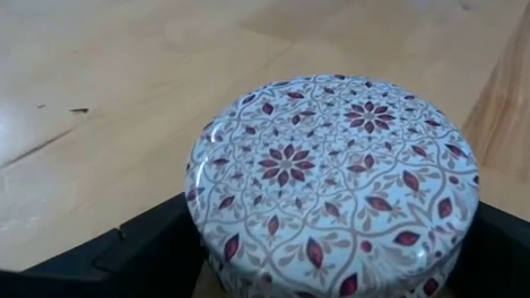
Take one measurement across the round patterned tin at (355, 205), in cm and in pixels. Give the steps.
Physical span: about 6.1 cm
Opposite edges: (188, 205), (477, 205)
Span in the image = 477 - 188 = 289 px
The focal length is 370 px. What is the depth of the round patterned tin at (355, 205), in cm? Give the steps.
Distance = focal length * physical span / span in the image = 370 * 6.1 / 289 = 7.8 cm
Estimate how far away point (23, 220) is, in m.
0.115
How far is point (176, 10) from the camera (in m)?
0.226
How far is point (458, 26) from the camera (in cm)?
18.1
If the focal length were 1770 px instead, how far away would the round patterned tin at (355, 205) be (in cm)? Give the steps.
Distance = focal length * physical span / span in the image = 1770 * 6.1 / 289 = 37.4 cm
